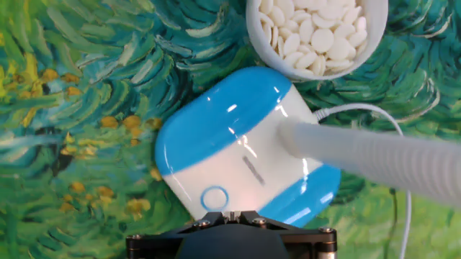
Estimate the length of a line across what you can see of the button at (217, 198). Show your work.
True size: about 2.6 cm
Endpoints: (201, 198), (227, 198)
Size in the image = 227 - 201 = 26 px
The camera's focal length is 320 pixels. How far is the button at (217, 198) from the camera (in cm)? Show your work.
Distance from the camera = focal length * true size / size in the image = 320 * 2.6 / 26 = 32.0 cm
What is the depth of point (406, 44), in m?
0.36
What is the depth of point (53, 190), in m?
0.31
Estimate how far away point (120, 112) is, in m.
0.32
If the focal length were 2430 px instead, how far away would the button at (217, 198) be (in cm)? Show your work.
Distance from the camera = focal length * true size / size in the image = 2430 * 2.6 / 26 = 243.0 cm
